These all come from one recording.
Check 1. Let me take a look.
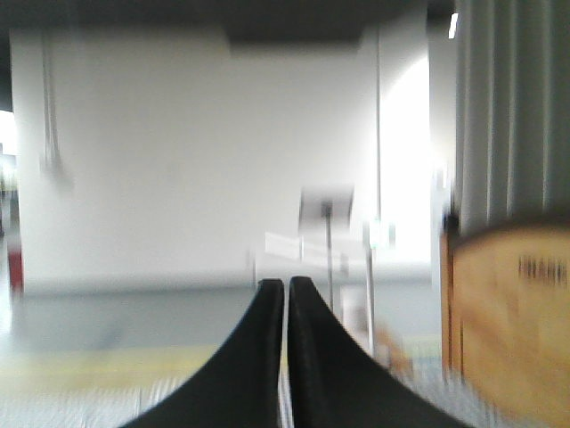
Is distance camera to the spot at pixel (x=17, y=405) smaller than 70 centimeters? no
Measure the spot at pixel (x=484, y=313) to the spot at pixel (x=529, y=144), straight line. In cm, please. 48.7 centimeters
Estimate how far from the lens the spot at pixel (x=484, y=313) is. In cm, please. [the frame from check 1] 127.2 centimeters
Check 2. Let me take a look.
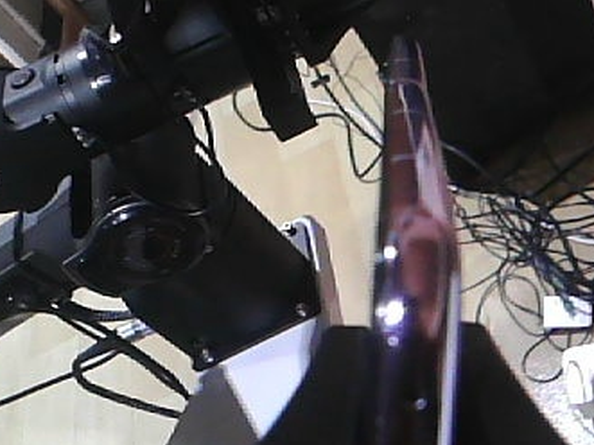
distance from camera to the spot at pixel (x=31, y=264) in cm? 55.4 centimeters
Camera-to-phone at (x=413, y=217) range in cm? 10.5 centimeters
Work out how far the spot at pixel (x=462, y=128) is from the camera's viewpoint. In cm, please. 148.1 centimeters
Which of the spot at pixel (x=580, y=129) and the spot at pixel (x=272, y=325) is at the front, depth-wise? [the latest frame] the spot at pixel (x=272, y=325)
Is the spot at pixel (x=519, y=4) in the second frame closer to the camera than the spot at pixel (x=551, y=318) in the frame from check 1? no
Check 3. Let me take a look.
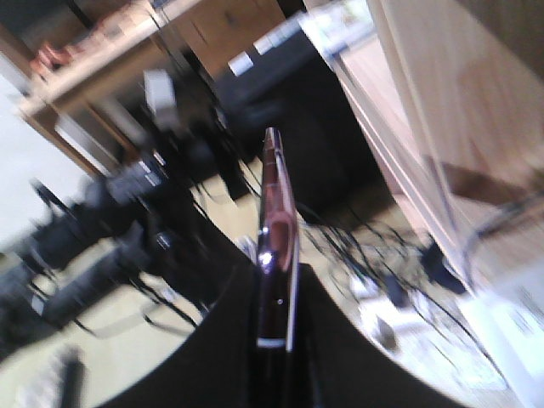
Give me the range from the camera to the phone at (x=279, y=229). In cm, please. 10.3 centimeters
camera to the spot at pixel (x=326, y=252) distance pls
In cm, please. 151.4 centimeters
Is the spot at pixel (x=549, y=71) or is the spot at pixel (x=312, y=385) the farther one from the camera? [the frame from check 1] the spot at pixel (x=549, y=71)
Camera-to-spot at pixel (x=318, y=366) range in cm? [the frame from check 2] 10.4 centimeters
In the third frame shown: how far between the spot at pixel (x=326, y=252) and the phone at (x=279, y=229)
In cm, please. 144.0 centimeters
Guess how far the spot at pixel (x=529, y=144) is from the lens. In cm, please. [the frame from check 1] 121.5 centimeters
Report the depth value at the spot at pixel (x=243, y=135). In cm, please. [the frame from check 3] 49.0 centimeters
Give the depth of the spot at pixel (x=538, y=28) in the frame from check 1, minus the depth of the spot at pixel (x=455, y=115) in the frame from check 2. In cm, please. -26.6 centimeters
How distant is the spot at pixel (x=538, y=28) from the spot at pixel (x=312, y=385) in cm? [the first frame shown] 139.3 centimeters
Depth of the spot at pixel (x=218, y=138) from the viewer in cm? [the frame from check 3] 48.1 centimeters
